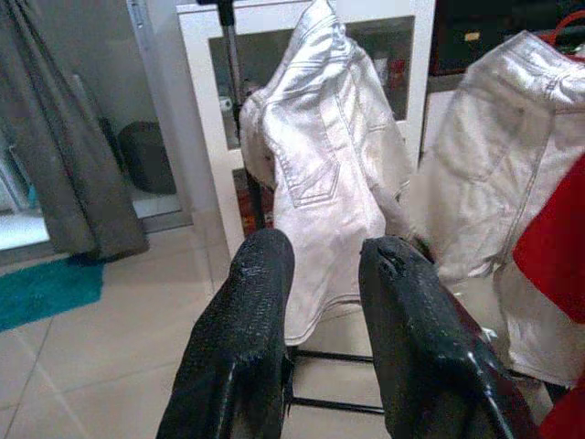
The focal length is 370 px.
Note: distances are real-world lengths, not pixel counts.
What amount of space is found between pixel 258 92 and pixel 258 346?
0.50 m

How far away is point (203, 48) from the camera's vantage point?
3.096 ft

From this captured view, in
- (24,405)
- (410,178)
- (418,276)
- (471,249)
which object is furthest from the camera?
(24,405)

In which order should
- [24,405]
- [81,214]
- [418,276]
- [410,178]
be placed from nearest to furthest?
[418,276], [410,178], [24,405], [81,214]

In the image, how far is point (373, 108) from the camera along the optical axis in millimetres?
681

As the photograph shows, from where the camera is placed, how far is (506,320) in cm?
62.2

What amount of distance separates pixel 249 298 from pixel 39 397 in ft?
4.02

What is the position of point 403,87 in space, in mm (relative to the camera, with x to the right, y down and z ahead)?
(342, -421, 1169)

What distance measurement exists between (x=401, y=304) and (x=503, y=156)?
54.5 cm

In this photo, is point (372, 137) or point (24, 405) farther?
point (24, 405)

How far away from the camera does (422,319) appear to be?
6.4 cm

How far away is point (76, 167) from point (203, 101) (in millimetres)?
516

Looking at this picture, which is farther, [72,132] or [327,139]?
[72,132]

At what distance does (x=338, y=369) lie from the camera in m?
0.99

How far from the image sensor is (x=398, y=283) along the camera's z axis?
7.3cm

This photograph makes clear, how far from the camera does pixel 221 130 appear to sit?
1066 millimetres

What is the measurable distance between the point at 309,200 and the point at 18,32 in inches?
41.14

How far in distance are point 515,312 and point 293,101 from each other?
484 mm

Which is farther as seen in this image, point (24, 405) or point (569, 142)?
point (24, 405)

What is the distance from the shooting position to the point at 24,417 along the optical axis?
94.3cm

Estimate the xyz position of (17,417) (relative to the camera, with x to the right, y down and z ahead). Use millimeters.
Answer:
(-699, 495, 946)

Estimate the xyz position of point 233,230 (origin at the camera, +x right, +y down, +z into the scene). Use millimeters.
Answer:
(-203, 30, 1238)

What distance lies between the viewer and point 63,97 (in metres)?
1.10
